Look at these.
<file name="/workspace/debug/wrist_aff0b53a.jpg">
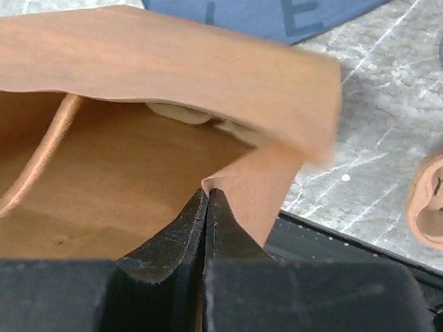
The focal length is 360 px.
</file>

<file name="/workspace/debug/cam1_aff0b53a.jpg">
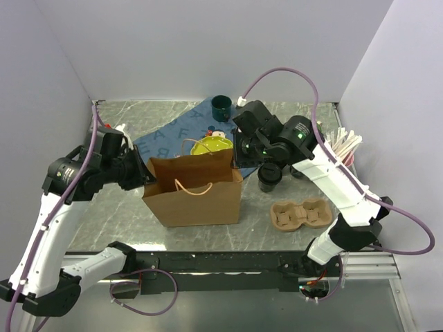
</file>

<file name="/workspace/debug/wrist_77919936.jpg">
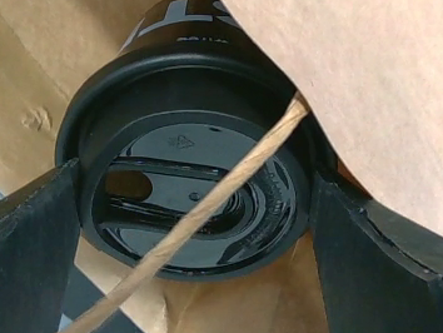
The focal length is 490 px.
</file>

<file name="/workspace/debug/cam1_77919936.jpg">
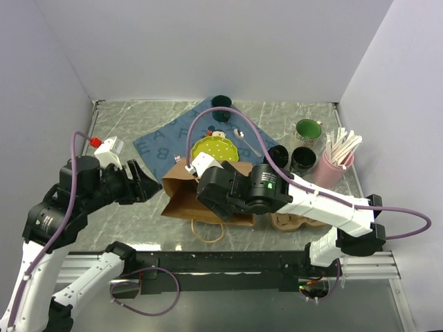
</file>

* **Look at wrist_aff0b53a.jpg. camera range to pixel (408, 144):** 408 millimeters.
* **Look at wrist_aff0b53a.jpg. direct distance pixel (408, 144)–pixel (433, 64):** 91 millimeters.
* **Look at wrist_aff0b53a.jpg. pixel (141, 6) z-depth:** 456 millimeters.
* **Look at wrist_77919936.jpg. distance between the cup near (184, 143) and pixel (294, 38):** 43 millimeters.
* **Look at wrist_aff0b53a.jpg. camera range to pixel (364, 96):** 407 millimeters.
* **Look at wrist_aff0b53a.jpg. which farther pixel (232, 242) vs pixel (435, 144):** Pixel (435, 144).
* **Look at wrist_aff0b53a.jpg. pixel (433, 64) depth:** 375 millimeters.
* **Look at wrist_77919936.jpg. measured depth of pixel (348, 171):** 128 millimeters.
